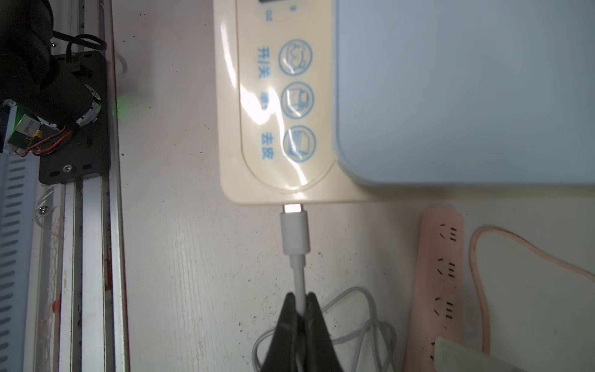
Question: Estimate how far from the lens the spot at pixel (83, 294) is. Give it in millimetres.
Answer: The spot at pixel (83, 294) sits about 232 mm away.

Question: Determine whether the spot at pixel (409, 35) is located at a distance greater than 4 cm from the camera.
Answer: Yes

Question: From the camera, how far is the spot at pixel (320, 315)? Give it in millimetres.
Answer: Roughly 80 mm from the viewpoint.

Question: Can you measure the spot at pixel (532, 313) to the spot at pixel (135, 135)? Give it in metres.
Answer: It comes to 0.582 m.

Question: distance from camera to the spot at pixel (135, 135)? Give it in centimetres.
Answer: The spot at pixel (135, 135) sits about 29.7 cm away.

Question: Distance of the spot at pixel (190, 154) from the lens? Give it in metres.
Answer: Around 0.296 m.

